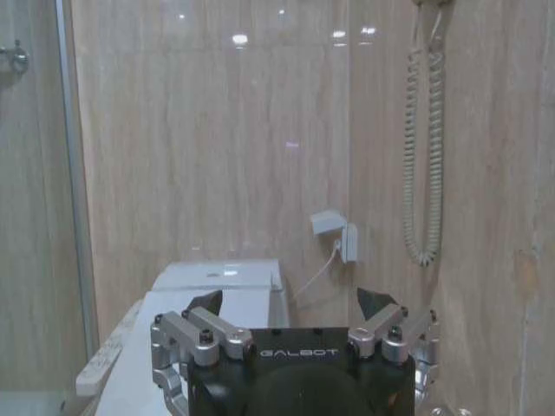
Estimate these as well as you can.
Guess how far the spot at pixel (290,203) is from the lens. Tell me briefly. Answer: It's roughly 1104 mm from the lens.
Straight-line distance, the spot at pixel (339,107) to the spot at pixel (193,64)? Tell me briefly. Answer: Somewhere around 569 mm.
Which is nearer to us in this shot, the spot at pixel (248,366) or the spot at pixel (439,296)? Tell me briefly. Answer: The spot at pixel (248,366) is nearer.
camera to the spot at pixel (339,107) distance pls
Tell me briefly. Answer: About 1068 mm from the camera.
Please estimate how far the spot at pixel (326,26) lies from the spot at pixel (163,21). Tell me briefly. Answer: That's roughly 615 mm.
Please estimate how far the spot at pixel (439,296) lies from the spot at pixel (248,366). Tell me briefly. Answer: Best guess: 407 mm.
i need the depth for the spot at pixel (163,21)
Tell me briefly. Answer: Close to 1047 mm.
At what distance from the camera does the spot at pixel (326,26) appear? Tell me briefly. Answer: It's 1050 mm away.
